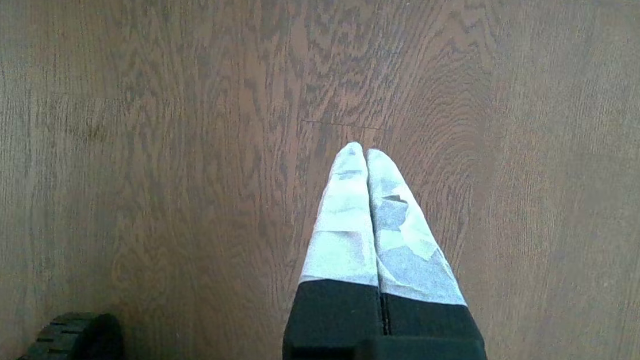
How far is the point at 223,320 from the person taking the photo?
1.918 ft

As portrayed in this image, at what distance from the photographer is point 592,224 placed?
1.846 ft

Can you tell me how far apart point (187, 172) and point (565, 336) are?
2.171 feet

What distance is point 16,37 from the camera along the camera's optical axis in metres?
0.520

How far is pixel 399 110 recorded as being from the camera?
53.0 centimetres

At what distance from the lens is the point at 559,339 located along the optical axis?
1.967 feet

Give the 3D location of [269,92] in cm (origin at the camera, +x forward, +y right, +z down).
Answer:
(52.7, -7.1, -12.4)

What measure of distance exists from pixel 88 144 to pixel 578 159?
72.6 centimetres

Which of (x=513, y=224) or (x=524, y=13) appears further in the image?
(x=513, y=224)

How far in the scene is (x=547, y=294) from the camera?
0.585 meters

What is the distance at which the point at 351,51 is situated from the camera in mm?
516

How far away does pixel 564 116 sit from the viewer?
0.530 m

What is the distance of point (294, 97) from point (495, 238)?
0.377 metres

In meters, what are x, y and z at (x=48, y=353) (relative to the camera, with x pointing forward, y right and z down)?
(0.449, -0.326, 0.209)

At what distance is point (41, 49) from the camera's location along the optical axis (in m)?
0.521

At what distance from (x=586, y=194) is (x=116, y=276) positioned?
73.2 centimetres

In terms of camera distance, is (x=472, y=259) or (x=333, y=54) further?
(x=472, y=259)

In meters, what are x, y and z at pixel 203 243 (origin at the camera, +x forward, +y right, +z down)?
(0.564, -0.175, 0.096)

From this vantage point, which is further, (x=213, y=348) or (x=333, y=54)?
(x=213, y=348)

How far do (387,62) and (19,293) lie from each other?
0.656m

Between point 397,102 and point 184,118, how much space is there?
1.001 feet
